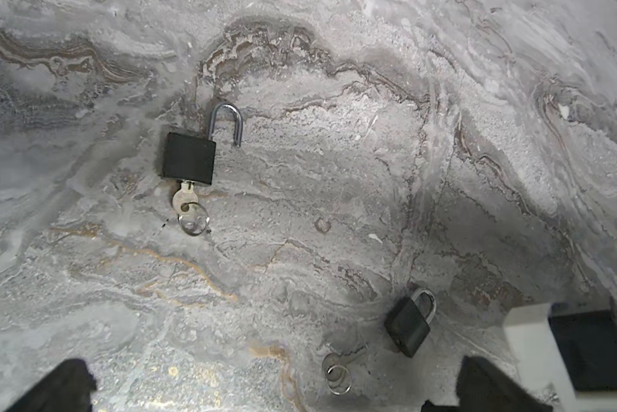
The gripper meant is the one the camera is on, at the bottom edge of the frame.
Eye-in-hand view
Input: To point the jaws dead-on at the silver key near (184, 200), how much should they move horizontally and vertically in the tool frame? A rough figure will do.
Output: Move the gripper 6 cm to the left and 4 cm down.
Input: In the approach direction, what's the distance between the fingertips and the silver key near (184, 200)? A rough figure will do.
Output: 15 cm from the fingertips.
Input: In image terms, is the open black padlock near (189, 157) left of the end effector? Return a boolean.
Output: true
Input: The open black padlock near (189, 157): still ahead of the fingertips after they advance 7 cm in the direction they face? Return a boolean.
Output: true
